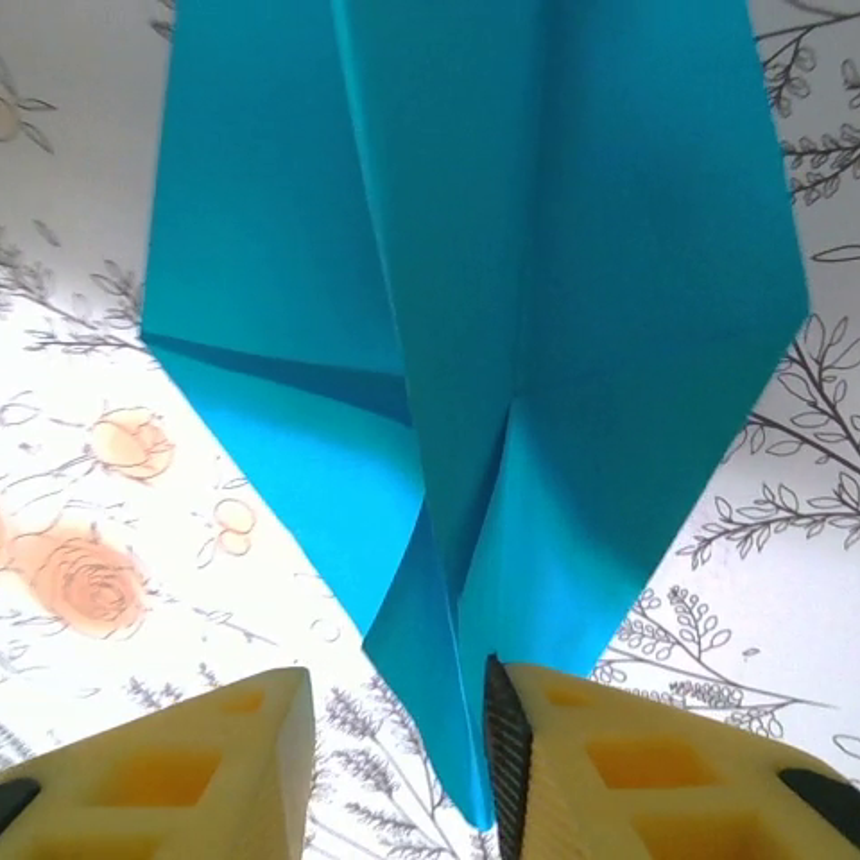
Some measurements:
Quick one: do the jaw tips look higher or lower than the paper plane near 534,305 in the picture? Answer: Lower.
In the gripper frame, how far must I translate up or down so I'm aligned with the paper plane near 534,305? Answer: Up 4.4 cm.
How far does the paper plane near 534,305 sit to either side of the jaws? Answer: Right 2.0 cm.
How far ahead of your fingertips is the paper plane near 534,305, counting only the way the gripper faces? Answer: About 3.5 cm.
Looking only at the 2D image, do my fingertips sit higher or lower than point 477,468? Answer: Lower.
